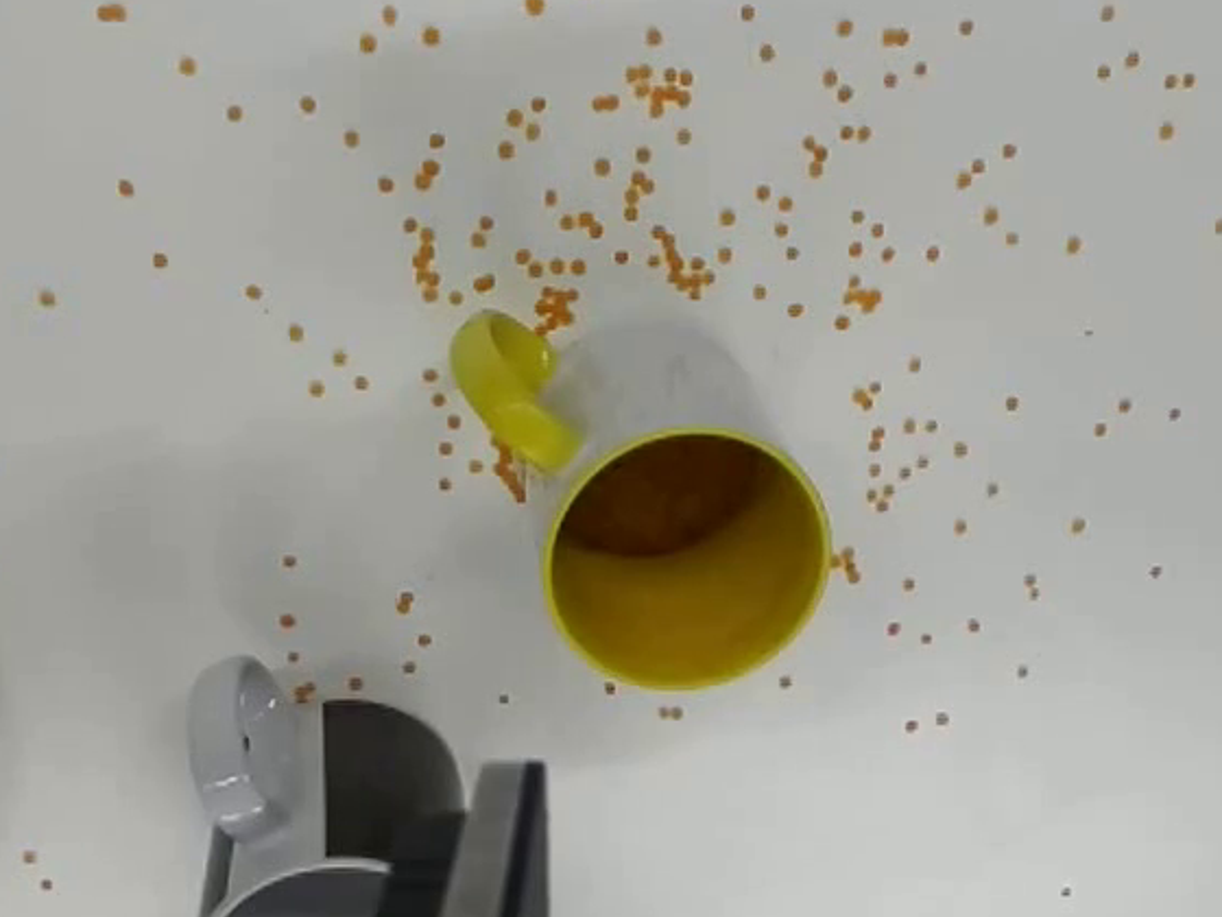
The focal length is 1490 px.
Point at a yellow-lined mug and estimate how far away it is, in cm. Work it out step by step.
Position in the image: (679, 516)
Edge pixels: (595, 335), (735, 678)
Size in the image = √((735 − 595)² + (678 − 335)²) = 370 px
True size ≈ 11.8 cm
Depth = focal length × true size / size in the image = 1490 × 11.8 / 370 = 47.5 cm
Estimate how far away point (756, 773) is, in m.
0.568
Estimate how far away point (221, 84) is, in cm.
42.5
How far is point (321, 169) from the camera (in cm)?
44.1
